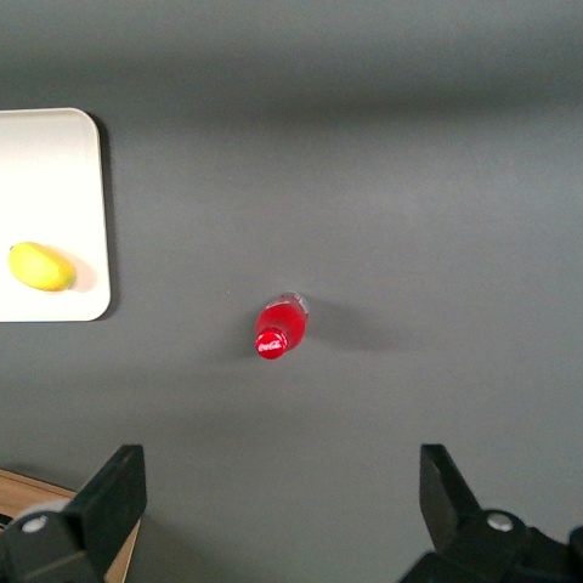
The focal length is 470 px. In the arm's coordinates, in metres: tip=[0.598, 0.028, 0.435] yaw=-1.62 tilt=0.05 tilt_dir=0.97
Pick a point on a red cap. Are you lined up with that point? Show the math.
Red cap: at (270, 343)
Going straight down, the gripper lands at: (315, 297)
Gap right in the picture ≈ -0.035 m
Gap up in the picture ≈ -0.019 m
Picture right, in the arm's axes = (cos(yaw), sin(yaw)) = (cos(-1.62), sin(-1.62)) = (-0.049, -0.999)
Picture up, in the arm's axes = (-sin(yaw), cos(yaw)) = (0.999, -0.049)
Move = gap right × picture right + gap up × picture up = -0.035 × (-0.049, -0.999) + (-0.019) × (0.999, -0.049) = (-0.017, 0.036) m
Target = tip + move = (0.598, 0.028) + (-0.017, 0.036) = (0.581, 0.064) m
Distance to move = √((-0.017)² + 0.036²) = 0.040 m
Lined up (within 0.02 m)? 0.040 ≥ 0.02, so no
